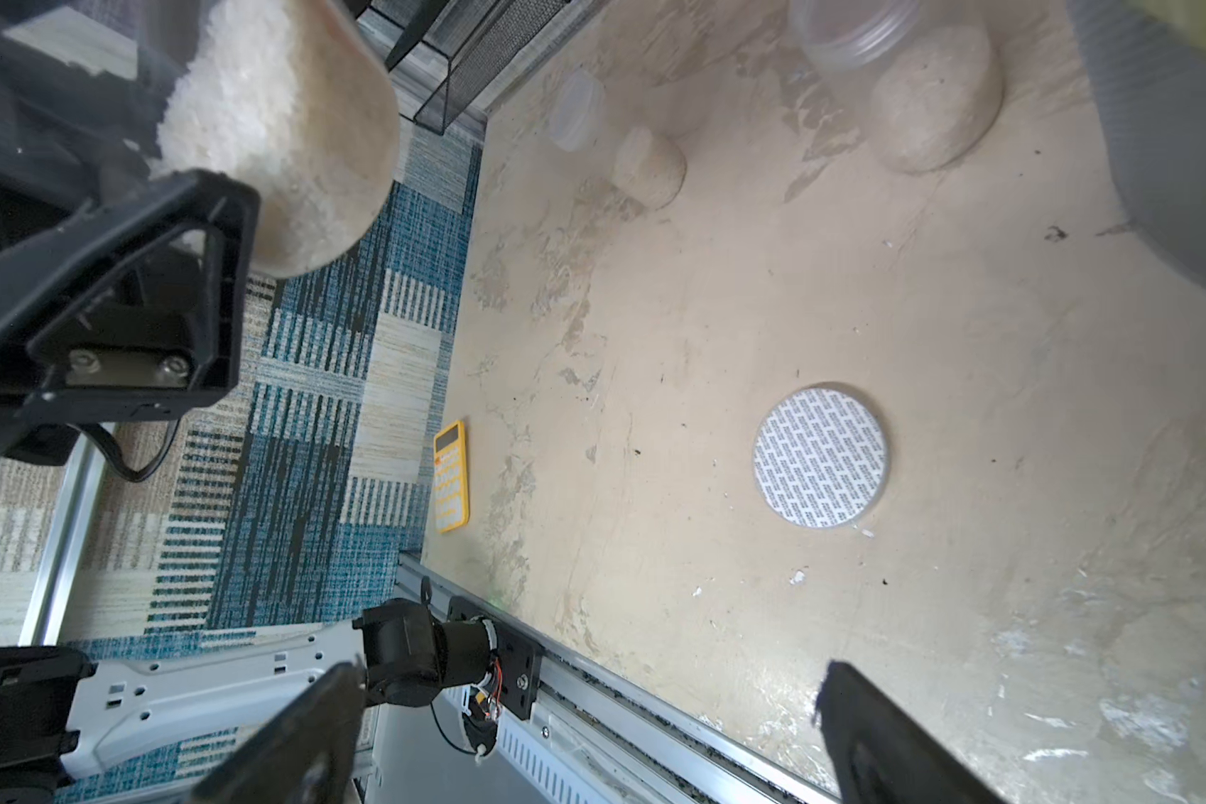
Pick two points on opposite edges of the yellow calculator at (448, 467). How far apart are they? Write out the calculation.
Actual span ~ 14.0 cm
Opposite edges: (446, 427), (452, 529)
Span in pixels = sqrt((452 - 446)**2 + (529 - 427)**2) = 102 px
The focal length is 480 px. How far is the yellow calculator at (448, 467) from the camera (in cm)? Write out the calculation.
Distance from the camera = focal length * actual span / span in pixels = 480 * 14.0 / 102 = 65.9 cm
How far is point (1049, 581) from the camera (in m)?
0.23
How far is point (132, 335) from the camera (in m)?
0.14
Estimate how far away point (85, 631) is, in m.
0.57
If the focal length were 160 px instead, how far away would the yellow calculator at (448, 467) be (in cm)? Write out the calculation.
Distance from the camera = focal length * actual span / span in pixels = 160 * 14.0 / 102 = 22.0 cm
